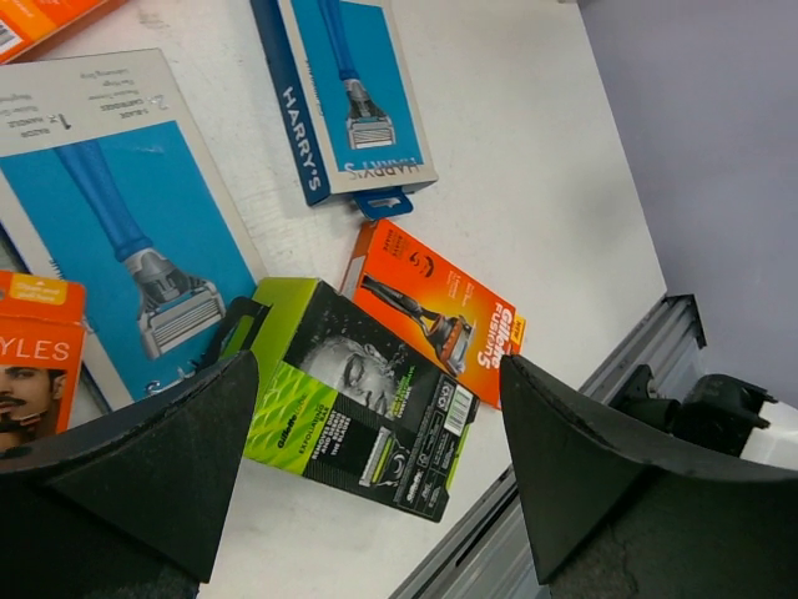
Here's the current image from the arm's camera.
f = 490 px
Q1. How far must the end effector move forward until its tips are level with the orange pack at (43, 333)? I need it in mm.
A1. 38 mm.

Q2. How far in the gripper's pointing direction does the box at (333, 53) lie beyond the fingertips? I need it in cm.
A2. 28.9 cm.

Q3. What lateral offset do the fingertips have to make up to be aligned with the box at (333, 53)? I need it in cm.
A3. 4.6 cm to the left.

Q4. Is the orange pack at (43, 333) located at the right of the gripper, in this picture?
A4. No.

